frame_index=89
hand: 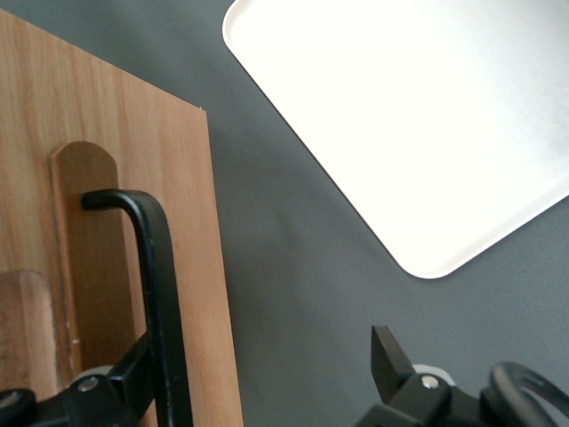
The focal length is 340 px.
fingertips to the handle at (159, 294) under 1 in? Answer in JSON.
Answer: {"estimate": false}
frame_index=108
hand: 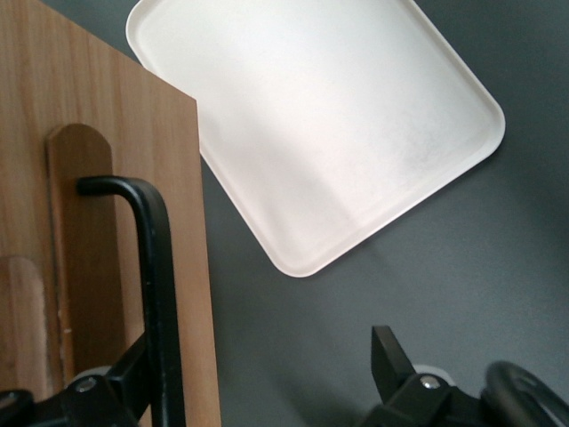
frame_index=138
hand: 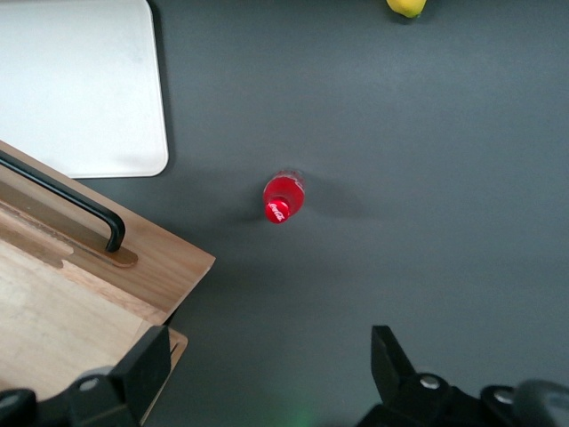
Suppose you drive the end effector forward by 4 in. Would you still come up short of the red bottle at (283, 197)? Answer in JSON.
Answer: {"estimate": true}
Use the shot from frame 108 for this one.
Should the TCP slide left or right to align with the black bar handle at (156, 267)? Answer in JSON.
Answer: {"estimate": "left"}
